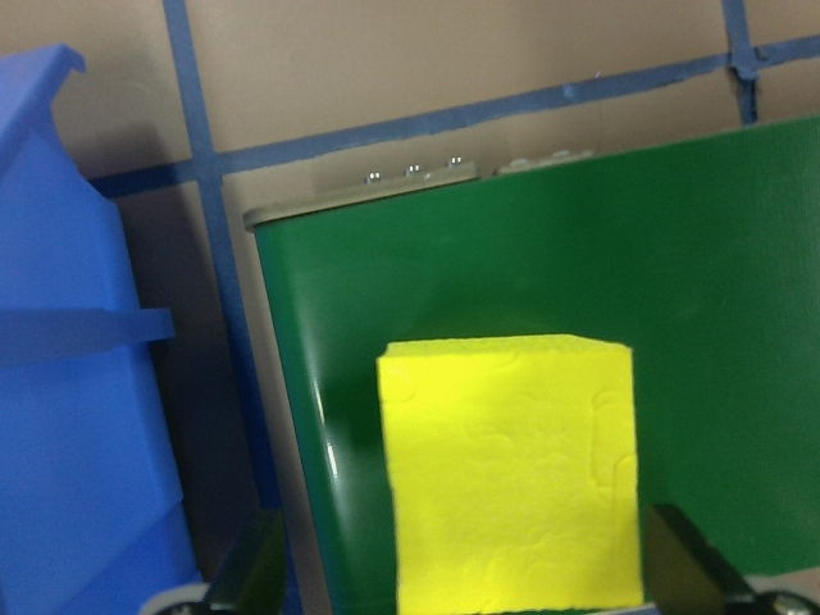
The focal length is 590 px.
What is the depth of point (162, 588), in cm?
22.6
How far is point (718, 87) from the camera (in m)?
0.258
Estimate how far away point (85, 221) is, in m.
0.222
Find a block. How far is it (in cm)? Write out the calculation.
Position in the image: (513, 473)
Edge pixels: (390, 481), (637, 467)
Apparent size = sqrt((637 - 390)**2 + (481 - 467)**2) = 247 px
Actual size ~ 6.1 cm
Distance = focal length * actual size / apparent size = 590 * 6.1 / 247 = 14.6 cm
